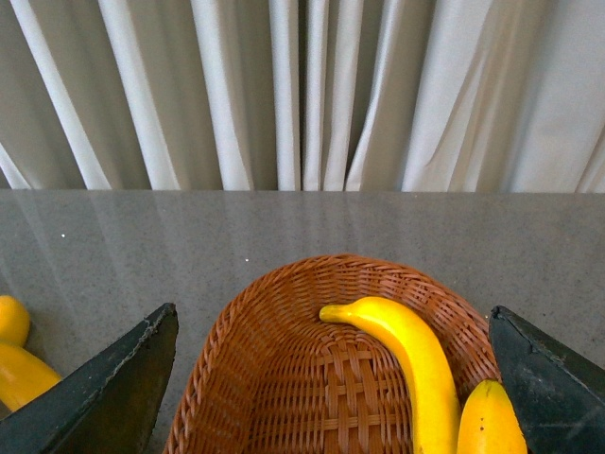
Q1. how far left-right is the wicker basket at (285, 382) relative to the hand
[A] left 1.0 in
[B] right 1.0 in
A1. [A]

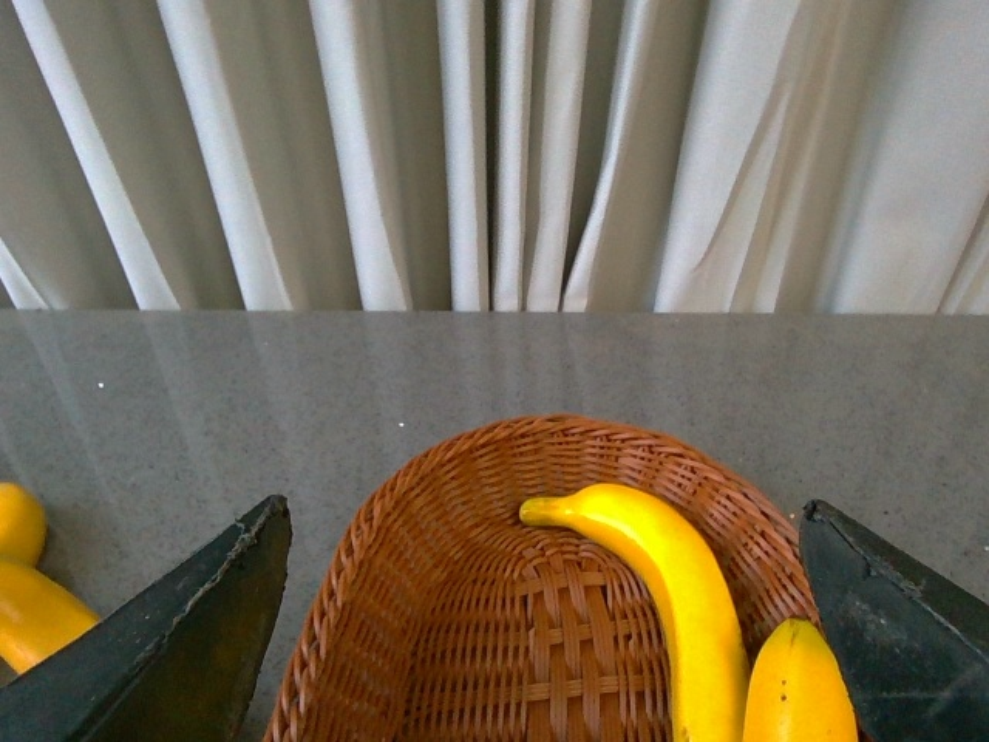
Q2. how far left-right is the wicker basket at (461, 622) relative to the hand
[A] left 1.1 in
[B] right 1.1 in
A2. [A]

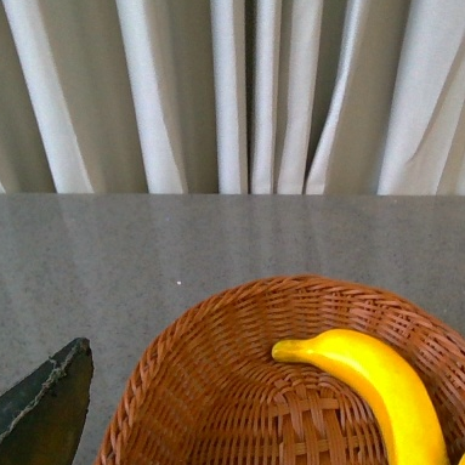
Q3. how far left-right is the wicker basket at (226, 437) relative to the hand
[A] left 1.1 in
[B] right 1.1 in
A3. [A]

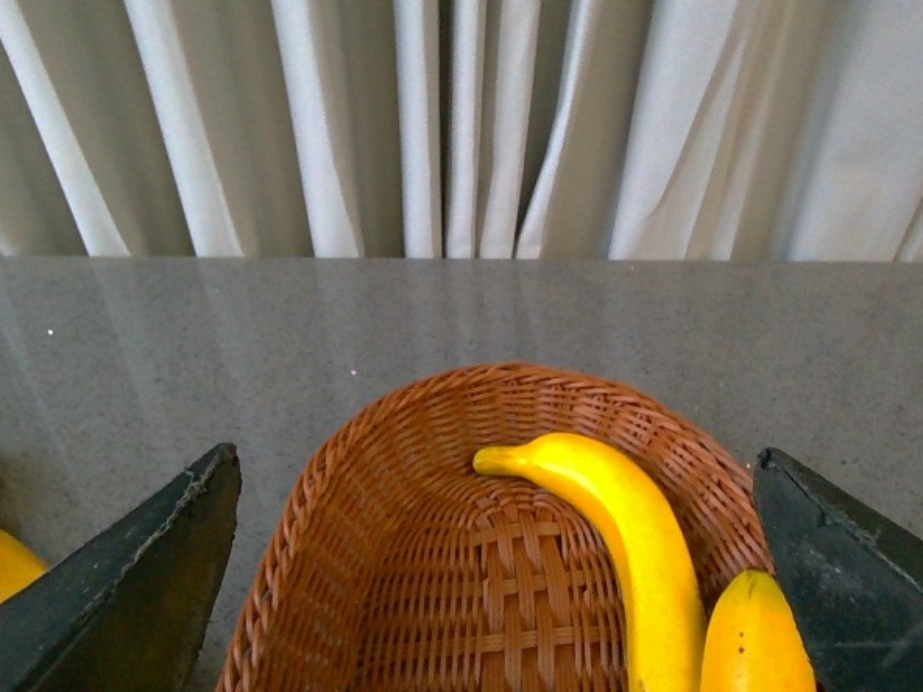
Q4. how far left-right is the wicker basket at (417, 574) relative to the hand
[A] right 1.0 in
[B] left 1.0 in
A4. [B]

